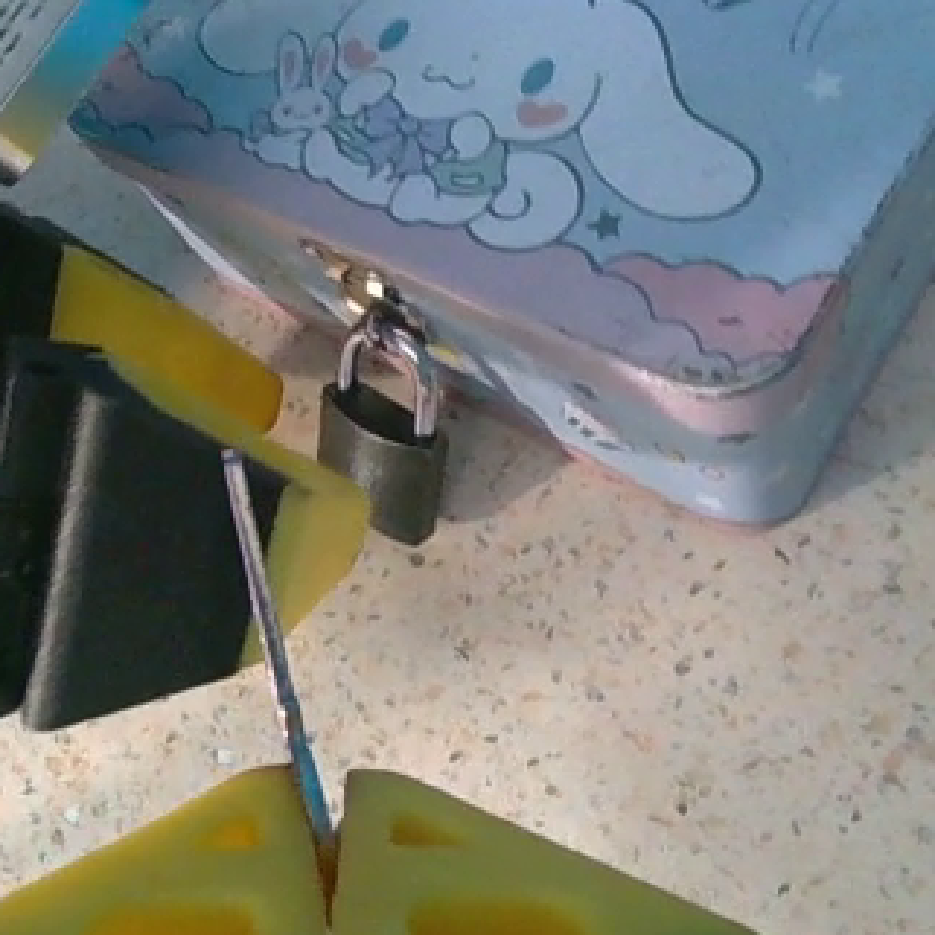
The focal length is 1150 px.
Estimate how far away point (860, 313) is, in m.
0.197
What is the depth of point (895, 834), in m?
0.204
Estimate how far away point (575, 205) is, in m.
0.197
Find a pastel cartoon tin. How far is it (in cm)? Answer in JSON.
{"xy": [624, 45], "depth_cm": 20.6}
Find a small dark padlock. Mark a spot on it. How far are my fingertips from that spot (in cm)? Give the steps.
Where the fingertips would meet: at (332, 837), depth ≈ 9.3 cm
Small dark padlock: at (385, 444), depth ≈ 24.0 cm
Ahead = object depth - fingertip depth = 24.0 - 9.3 = 14.7 cm
Right of the fingertips ≈ 1.3 cm
Down from the fingertips ≈ -2.8 cm
Distance = √(ahead² + right² + down²) = √(14.7² + 1.3² + (-2.8)²) = 15.0 cm
